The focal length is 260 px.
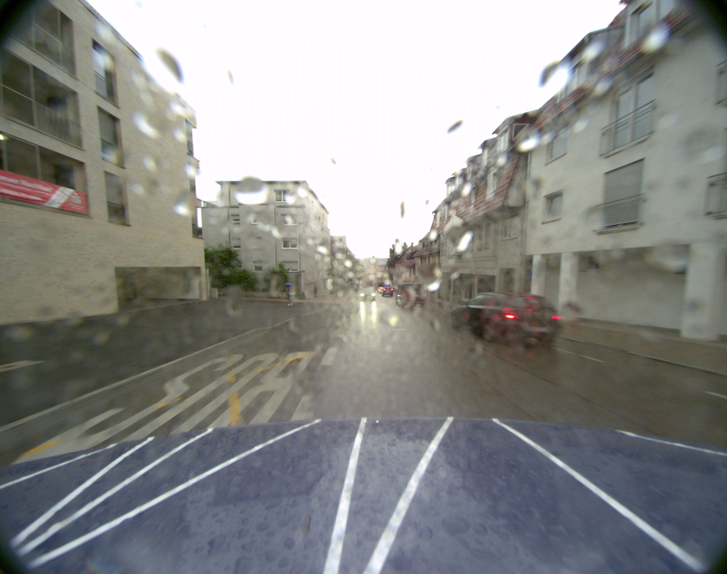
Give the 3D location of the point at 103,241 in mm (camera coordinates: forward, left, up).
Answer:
(11936, 12235, 2246)

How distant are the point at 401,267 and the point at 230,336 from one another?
65746mm

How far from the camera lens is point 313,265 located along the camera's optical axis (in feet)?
109

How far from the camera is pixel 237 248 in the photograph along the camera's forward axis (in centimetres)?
3015

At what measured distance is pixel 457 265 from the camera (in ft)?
77.7

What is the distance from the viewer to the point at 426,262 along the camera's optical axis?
40.7 m

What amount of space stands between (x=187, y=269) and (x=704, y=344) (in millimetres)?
25838

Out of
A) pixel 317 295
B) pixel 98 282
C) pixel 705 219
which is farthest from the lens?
pixel 317 295

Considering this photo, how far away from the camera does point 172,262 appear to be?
16.4 metres

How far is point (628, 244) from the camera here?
8.56m

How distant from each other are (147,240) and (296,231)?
53.6ft

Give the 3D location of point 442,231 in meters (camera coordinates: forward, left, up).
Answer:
(25.18, -7.65, 5.79)

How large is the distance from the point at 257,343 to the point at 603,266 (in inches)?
564

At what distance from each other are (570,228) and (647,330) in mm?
4650

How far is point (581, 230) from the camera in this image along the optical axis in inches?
406

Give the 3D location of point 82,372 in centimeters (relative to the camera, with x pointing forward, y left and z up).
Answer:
(494, 546, -159)

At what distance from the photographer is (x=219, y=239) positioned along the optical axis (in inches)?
1180

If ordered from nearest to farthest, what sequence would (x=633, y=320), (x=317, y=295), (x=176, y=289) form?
(x=633, y=320) → (x=176, y=289) → (x=317, y=295)

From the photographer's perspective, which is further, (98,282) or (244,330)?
(98,282)

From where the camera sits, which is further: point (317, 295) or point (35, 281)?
point (317, 295)

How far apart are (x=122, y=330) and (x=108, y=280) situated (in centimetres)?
506

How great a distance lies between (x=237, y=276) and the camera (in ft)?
87.7

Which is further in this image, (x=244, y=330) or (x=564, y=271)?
(x=564, y=271)
